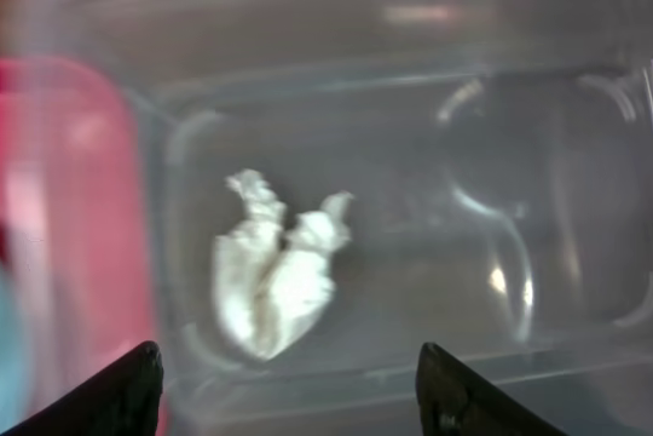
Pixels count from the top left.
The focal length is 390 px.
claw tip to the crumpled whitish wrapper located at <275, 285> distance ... 11.6 cm
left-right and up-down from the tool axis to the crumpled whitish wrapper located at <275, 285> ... left by 0.8 cm, then down by 5.0 cm
